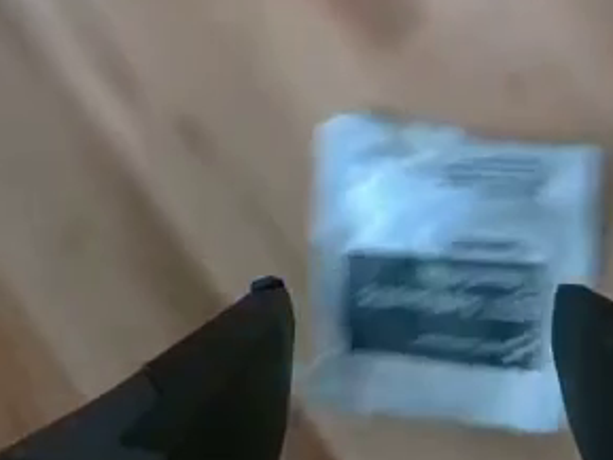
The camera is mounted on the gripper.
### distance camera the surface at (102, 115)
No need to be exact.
15 cm.

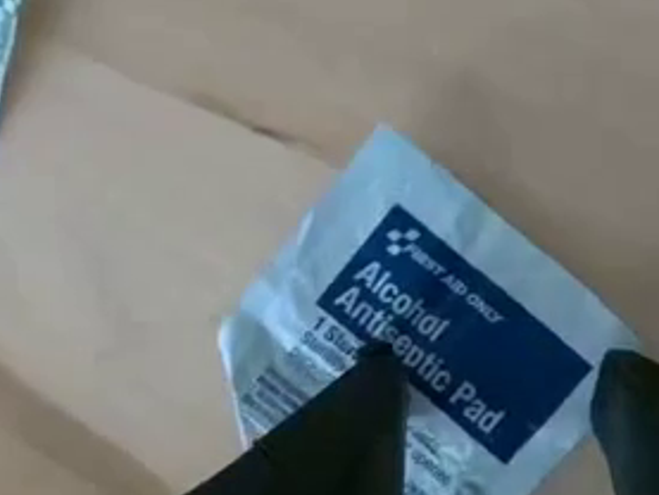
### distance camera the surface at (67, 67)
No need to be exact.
12 cm.

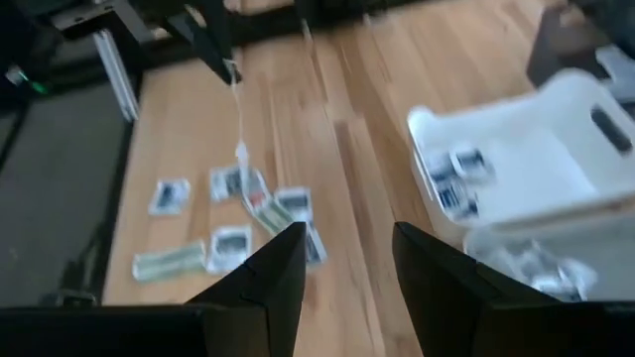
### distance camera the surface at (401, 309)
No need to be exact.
32 cm.

